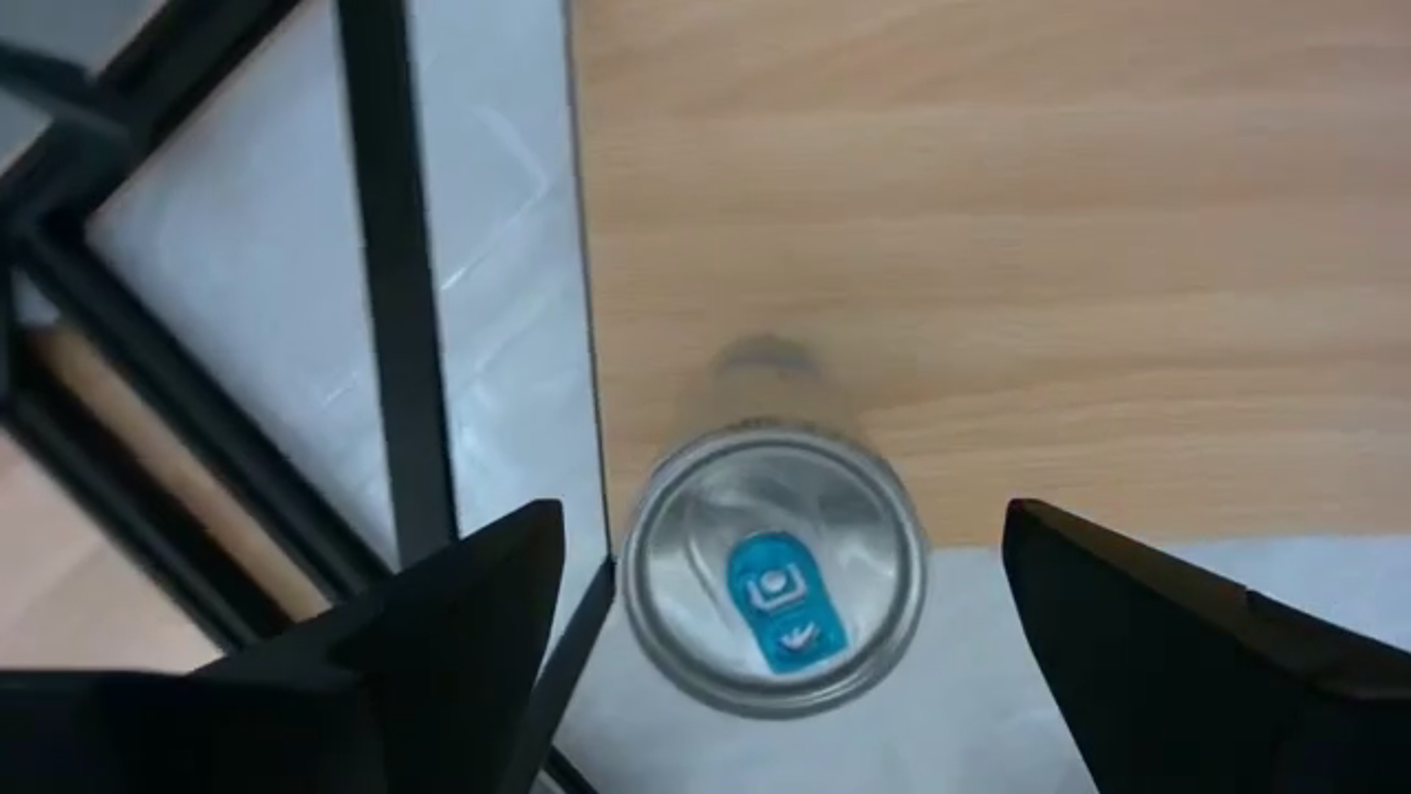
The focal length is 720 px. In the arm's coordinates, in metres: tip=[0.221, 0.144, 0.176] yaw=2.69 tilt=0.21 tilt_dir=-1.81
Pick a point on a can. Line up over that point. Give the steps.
Can: at (777, 541)
Where the gripper would land: (777, 524)
Gap right in the picture ≈ 0.000 m
Gap up in the picture ≈ -0.002 m
Picture right, in the arm's axes = (cos(yaw), sin(yaw)) = (cos(2.69), sin(2.69)) = (-0.900, 0.436)
Picture up, in the arm's axes = (-sin(yaw), cos(yaw)) = (-0.436, -0.900)
Move = gap right × picture right + gap up × picture up = 0.000 × (-0.900, 0.436) + (-0.002) × (-0.436, -0.900) = (0.001, 0.002) m
New position = tip + move = (0.221, 0.144) + (0.001, 0.002) = (0.222, 0.146) m
Distance to move = √(0.001² + 0.002²) = 0.002 m
Already lined up (within 0.02 m)? 0.002 < 0.02, so yes
